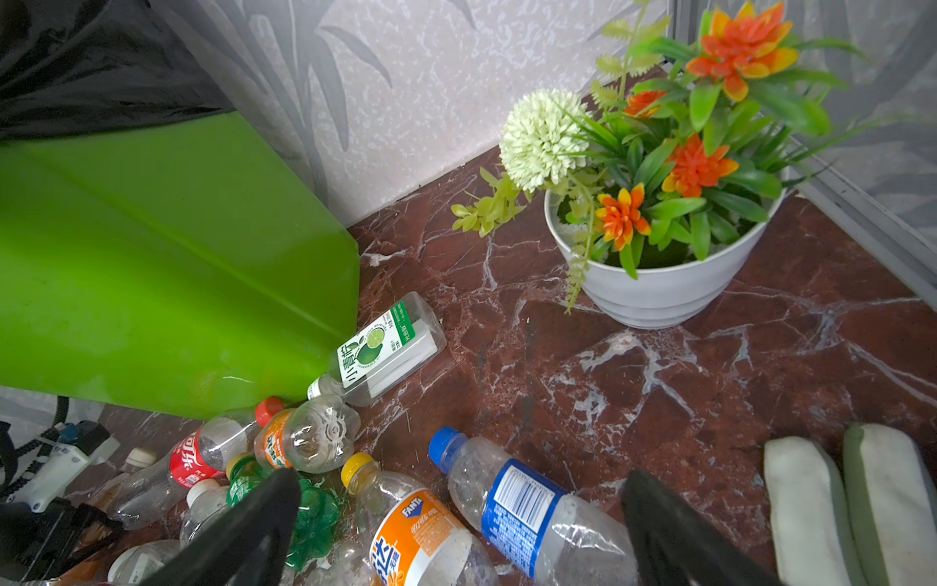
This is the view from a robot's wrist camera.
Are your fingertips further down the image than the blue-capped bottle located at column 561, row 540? no
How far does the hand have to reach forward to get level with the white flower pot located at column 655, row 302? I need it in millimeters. 122 mm
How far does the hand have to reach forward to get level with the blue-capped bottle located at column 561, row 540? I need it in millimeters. 49 mm
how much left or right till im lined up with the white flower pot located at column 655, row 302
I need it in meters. 0.129 m to the right
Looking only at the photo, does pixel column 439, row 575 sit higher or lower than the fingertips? lower
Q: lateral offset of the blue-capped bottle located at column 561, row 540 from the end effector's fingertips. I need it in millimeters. 63 mm to the right
